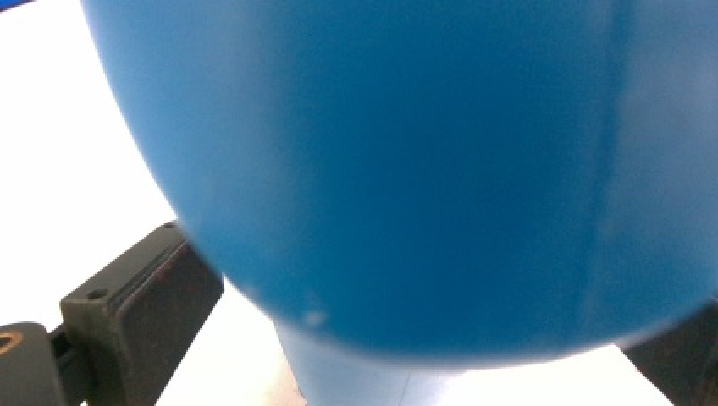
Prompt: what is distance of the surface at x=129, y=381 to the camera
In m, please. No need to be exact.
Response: 0.06

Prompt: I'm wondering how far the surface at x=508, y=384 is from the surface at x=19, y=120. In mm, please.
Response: 307

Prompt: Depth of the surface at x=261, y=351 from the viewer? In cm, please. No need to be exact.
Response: 15

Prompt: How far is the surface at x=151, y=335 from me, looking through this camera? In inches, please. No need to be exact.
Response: 3

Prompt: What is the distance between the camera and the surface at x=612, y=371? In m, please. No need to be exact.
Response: 0.15

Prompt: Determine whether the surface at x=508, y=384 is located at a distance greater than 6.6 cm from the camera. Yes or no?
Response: Yes

